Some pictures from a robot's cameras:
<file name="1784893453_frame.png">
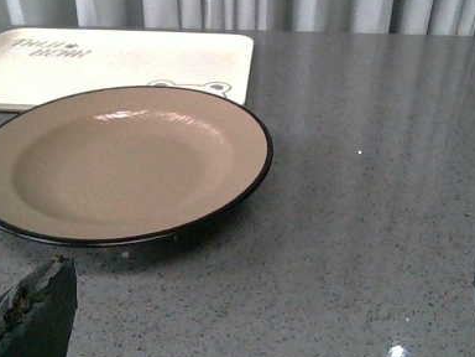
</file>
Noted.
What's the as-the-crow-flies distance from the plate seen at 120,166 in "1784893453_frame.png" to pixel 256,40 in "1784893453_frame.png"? About 16.9 inches.
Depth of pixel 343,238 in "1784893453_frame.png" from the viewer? About 14.2 inches.
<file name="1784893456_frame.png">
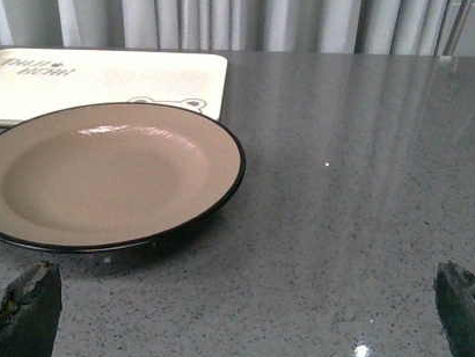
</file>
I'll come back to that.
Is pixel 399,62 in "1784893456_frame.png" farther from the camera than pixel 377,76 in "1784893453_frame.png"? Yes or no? Yes.
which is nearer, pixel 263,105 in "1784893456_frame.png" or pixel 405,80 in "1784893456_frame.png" Pixel 263,105 in "1784893456_frame.png".
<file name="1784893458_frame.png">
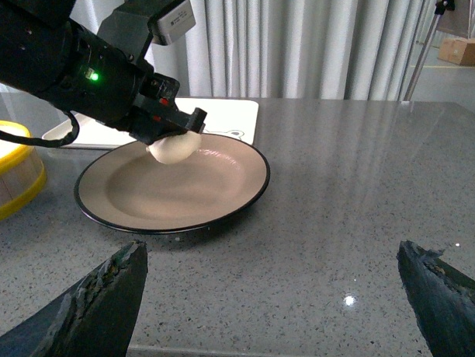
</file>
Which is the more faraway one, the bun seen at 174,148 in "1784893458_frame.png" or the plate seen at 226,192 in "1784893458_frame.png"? The plate.
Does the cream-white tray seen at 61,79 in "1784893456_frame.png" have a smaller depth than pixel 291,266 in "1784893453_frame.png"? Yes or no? No.
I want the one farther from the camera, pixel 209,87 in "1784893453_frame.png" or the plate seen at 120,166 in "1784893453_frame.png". Pixel 209,87 in "1784893453_frame.png".
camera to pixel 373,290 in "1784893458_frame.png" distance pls About 10.8 inches.
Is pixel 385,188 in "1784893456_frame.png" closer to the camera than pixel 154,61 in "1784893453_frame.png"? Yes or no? Yes.
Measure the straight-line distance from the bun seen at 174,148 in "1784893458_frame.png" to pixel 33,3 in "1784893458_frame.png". About 6.2 inches.
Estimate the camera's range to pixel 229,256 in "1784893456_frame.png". About 13.6 inches.
